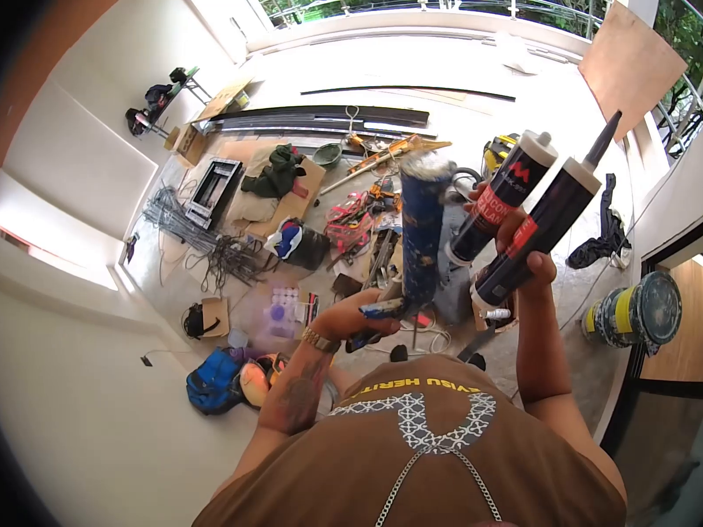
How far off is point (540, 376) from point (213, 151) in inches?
135.10

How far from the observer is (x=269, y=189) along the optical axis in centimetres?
163.4

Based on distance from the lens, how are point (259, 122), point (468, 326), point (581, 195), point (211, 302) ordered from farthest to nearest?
point (259, 122)
point (211, 302)
point (468, 326)
point (581, 195)

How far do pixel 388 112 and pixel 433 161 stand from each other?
30.25 inches

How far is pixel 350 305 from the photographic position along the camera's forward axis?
424 mm

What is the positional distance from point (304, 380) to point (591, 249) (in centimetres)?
171.8

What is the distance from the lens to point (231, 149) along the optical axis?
2514 mm

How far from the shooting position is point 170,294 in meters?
2.138

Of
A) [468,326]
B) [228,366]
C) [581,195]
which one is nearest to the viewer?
[581,195]

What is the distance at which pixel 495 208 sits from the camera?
0.277 meters

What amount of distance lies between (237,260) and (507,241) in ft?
6.825

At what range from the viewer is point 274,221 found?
1.607 metres

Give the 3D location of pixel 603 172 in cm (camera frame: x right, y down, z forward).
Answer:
(190.3, -71.3, 128.9)

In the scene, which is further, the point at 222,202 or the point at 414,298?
the point at 222,202

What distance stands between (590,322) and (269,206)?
1995 millimetres

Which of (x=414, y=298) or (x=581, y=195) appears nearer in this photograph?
(x=581, y=195)

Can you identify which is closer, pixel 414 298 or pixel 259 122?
pixel 414 298

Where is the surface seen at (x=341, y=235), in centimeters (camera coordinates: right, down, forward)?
(-6.1, -17.3, 167.5)

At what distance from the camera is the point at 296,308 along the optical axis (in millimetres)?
1401

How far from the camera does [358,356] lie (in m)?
1.499

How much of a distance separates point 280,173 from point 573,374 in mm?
2115

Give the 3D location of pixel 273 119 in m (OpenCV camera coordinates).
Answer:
(-0.871, -1.524, 2.511)

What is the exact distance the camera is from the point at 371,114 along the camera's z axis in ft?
6.659
